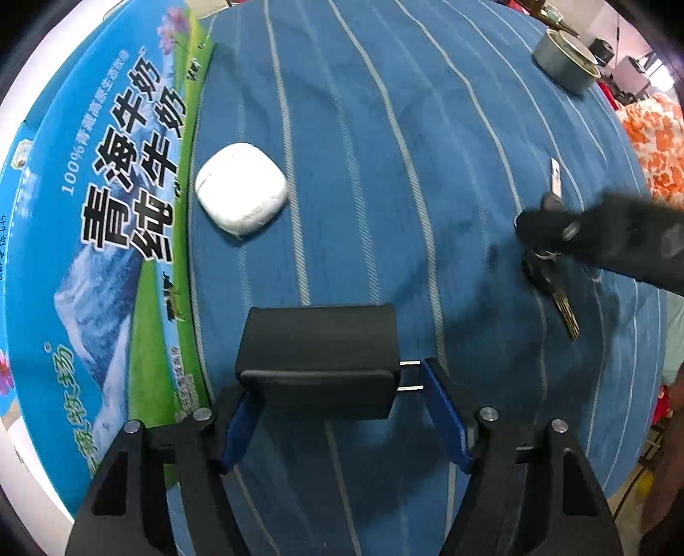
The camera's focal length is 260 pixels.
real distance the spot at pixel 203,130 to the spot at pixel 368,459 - 227 mm
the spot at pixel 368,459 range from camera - 114 mm
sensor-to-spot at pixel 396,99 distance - 125 mm
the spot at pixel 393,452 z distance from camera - 113 mm
